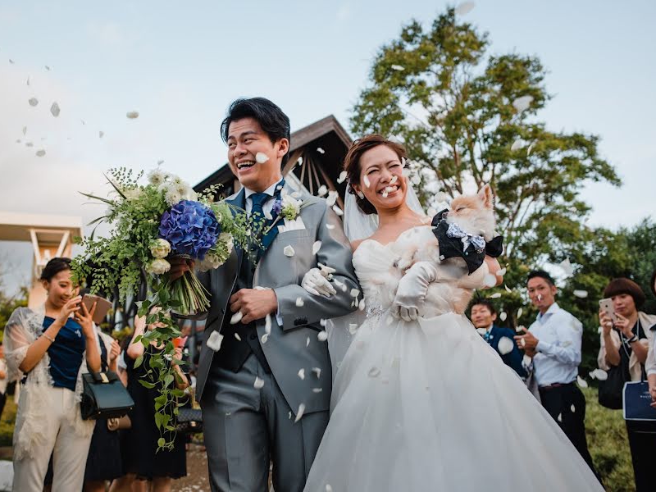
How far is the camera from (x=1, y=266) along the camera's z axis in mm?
23718

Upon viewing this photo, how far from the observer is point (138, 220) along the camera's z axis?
246cm

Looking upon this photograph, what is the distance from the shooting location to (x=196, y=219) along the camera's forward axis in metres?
2.40

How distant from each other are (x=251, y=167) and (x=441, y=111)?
56.8ft

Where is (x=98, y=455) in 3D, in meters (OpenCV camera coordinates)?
(-2.09, 1.91, 5.04)

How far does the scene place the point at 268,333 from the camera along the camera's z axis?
2.54 meters

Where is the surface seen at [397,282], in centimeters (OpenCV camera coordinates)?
(35, 19, 281)

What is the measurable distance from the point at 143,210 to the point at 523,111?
58.6 ft

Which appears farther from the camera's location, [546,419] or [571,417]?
[571,417]

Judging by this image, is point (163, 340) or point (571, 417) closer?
point (163, 340)

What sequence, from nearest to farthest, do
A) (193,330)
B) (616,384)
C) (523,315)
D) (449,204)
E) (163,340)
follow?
(163,340), (449,204), (616,384), (193,330), (523,315)

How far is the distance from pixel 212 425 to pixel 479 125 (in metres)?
17.3

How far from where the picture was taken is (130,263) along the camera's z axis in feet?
8.01

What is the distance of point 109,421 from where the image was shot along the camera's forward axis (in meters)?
5.18

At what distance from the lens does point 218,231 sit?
2.54 m

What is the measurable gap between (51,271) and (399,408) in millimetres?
3660

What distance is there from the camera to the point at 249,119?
9.55ft

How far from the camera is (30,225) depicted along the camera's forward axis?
35.5ft

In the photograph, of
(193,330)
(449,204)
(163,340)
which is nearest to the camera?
(163,340)

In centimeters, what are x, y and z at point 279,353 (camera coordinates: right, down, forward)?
(-22, 49, 253)

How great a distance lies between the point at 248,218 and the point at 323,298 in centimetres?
57

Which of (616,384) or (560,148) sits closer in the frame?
(616,384)

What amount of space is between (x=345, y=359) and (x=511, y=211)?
59.8 feet
